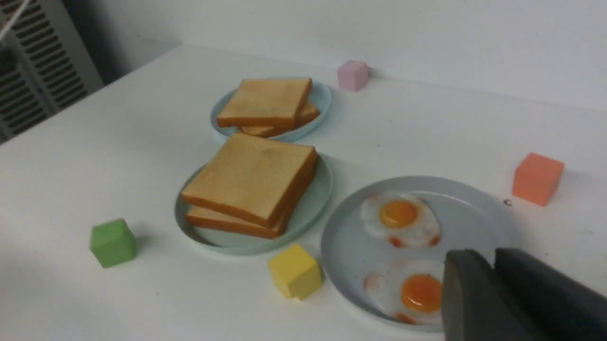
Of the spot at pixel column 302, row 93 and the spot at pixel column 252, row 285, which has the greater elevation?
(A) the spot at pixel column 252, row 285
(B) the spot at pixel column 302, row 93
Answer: B
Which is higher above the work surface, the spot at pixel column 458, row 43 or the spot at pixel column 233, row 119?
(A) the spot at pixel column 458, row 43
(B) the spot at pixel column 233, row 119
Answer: A
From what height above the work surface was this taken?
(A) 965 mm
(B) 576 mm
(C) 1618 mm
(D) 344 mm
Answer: D
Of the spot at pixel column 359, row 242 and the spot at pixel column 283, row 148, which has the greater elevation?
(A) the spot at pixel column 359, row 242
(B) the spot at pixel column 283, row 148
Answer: B
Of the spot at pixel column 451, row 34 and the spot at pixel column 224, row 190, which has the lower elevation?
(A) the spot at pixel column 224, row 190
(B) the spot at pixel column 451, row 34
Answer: A
